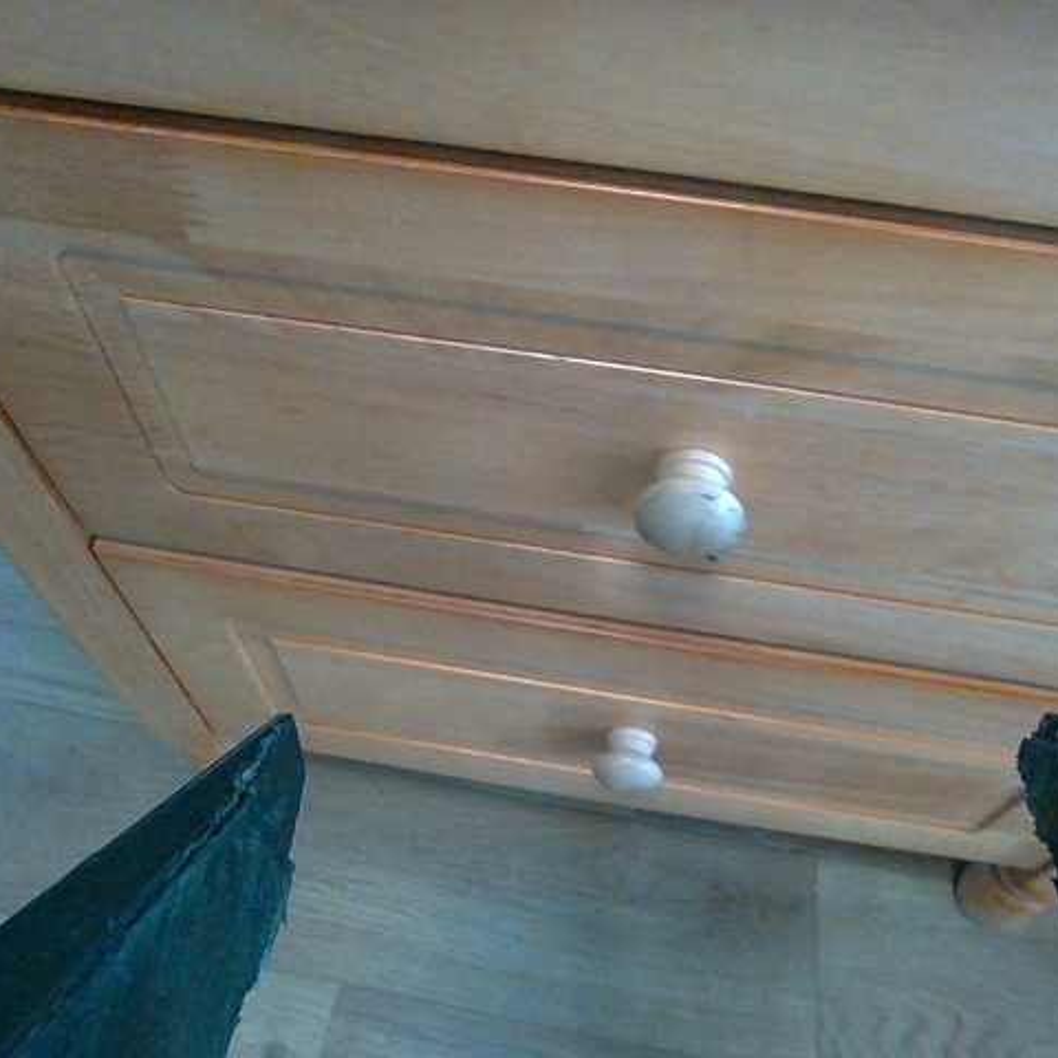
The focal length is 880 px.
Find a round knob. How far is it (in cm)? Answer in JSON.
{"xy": [688, 503], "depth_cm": 19.5}
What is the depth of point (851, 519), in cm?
21.4
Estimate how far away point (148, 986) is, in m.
0.072
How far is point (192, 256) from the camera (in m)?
0.183
